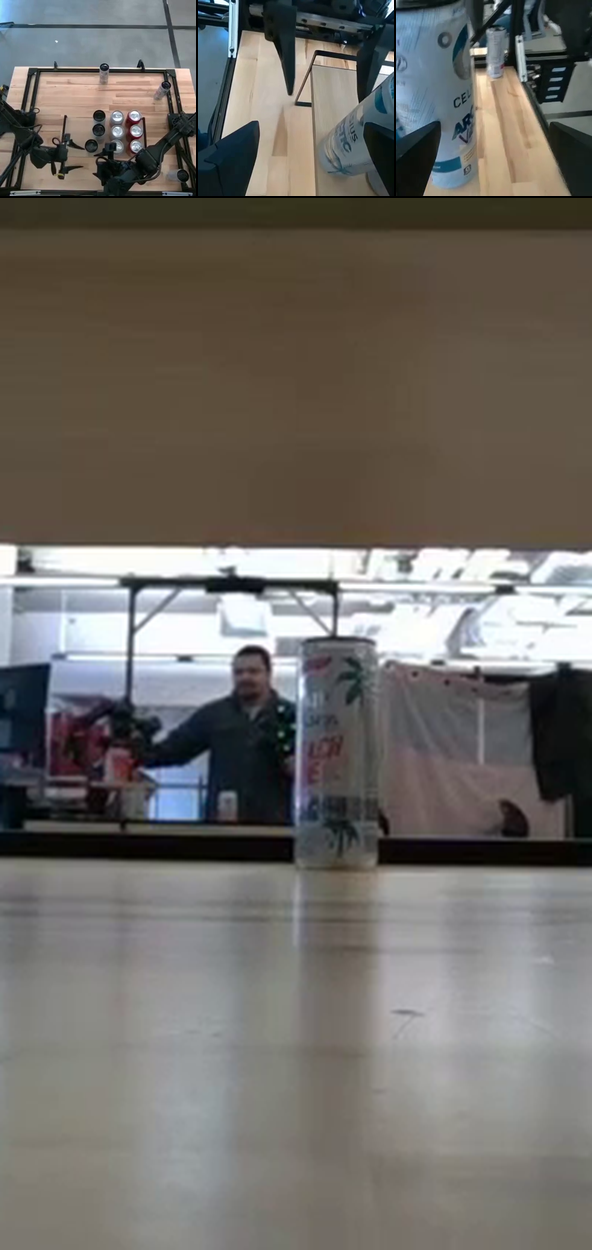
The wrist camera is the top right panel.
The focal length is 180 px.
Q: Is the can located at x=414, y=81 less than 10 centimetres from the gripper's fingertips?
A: yes
